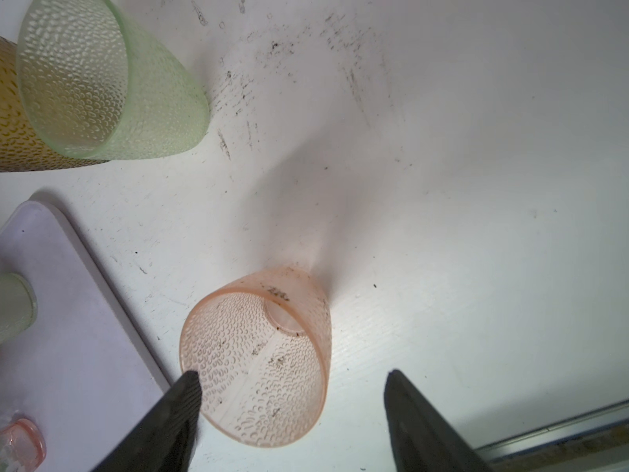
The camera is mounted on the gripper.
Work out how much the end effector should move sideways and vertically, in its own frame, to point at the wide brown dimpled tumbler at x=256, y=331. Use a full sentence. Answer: To line the gripper up with the wide brown dimpled tumbler at x=256, y=331 in its own frame, it should move 0.9 inches left and 2.1 inches down.
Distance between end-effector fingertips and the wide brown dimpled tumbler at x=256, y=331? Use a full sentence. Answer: From the fingertips, the distance to the wide brown dimpled tumbler at x=256, y=331 comes to 3.7 inches.
